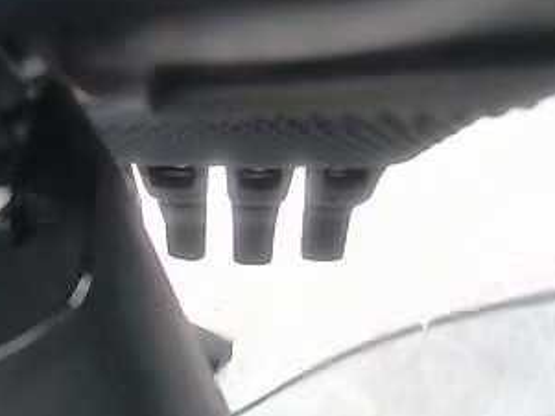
Which is the far one, point (8,148) or point (211,148)? Answer: Point (211,148).
At what distance from the camera does point (404,96) appear? A rough figure will do. Answer: 3 inches.
How far is point (176,45) from me, looking through this camera? A rough figure will do. Answer: 2 inches.
